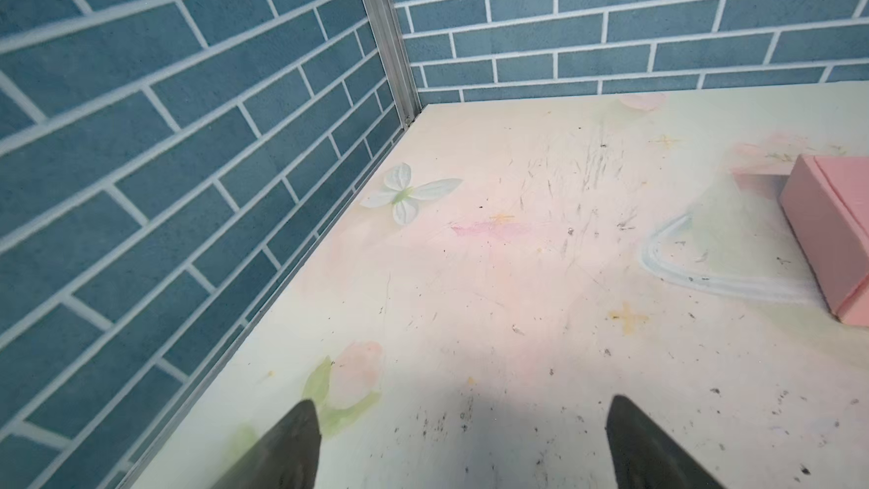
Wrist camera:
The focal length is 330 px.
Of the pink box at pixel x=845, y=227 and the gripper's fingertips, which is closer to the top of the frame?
The pink box at pixel x=845, y=227 is closer to the top edge than the gripper's fingertips.

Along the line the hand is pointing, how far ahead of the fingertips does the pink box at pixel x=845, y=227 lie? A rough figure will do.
It's 11 centimeters.

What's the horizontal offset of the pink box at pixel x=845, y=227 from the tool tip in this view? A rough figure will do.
About 23 centimeters to the right, I think.

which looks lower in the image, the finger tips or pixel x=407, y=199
In the image, the finger tips appear lower than pixel x=407, y=199.

